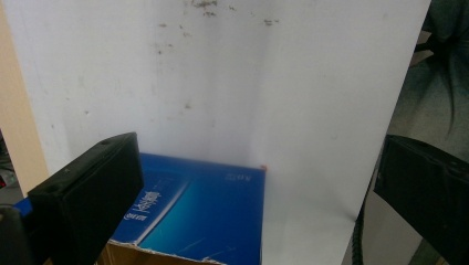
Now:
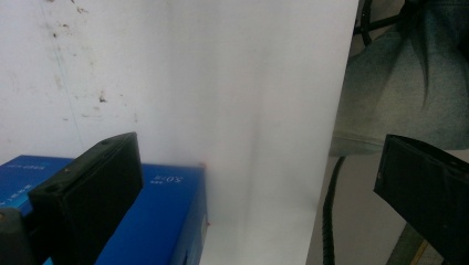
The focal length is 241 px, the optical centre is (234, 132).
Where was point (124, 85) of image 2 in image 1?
[209, 96]
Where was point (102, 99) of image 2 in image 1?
[187, 106]
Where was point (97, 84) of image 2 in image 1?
[187, 93]
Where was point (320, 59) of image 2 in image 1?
[376, 87]
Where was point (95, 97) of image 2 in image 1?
[182, 104]
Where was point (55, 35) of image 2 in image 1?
[160, 53]
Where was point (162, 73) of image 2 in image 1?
[243, 88]
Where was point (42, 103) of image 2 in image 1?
[135, 105]
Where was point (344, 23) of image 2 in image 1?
[400, 61]
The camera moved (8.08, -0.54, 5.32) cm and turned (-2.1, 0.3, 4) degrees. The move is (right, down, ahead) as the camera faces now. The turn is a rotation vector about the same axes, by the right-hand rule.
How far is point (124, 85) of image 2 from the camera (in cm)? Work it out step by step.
In image 1: (209, 96)
Lens distortion: small
With the camera's turn undone = (209, 96) rotated by (2.1, -0.3, -4) degrees = (205, 89)
Disparity in x = 205 - 124 = 81 px
Pixels from centre = 205 - 234 = -29 px
Depth = (focal length * move right - pixels from centre * move ahead) / disparity = (241 * 8.08 - (-29) * 5.32) / 81 = (1947.28 - (-154.28)) / 81 = 2101.56 / 81 = 25.9 cm
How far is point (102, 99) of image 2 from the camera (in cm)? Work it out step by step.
In image 1: (187, 106)
Lens distortion: small
With the camera's turn undone = (187, 106) rotated by (2.1, -0.3, -4) degrees = (183, 100)
Disparity in x = 183 - 102 = 81 px
Pixels from centre = 183 - 234 = -51 px
Depth = (focal length * move right - pixels from centre * move ahead) / disparity = (241 * 8.08 - (-51) * 5.32) / 81 = (1947.28 - (-271.32)) / 81 = 2218.6 / 81 = 27.4 cm
